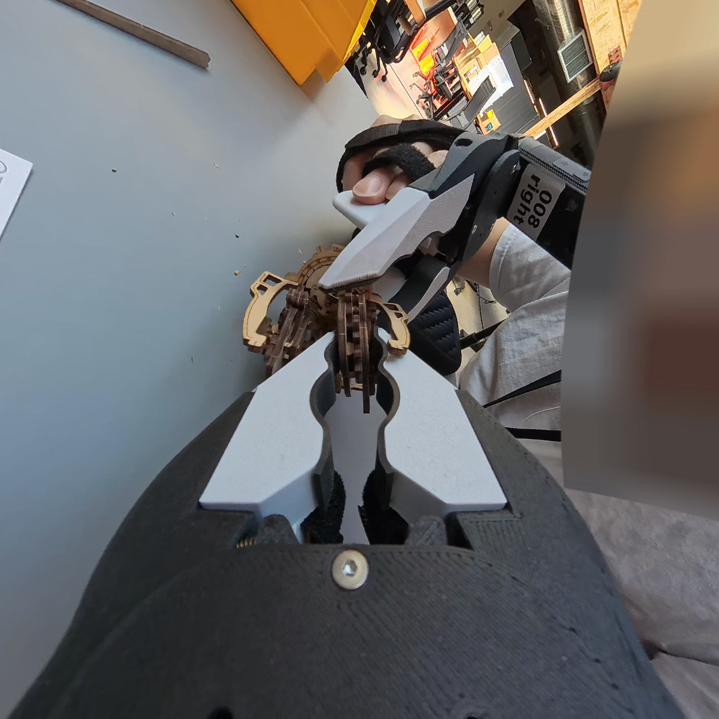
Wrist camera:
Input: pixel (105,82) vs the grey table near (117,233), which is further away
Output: pixel (105,82)
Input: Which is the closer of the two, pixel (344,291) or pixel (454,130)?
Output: pixel (344,291)
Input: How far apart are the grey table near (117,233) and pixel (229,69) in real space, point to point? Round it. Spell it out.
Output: eight inches
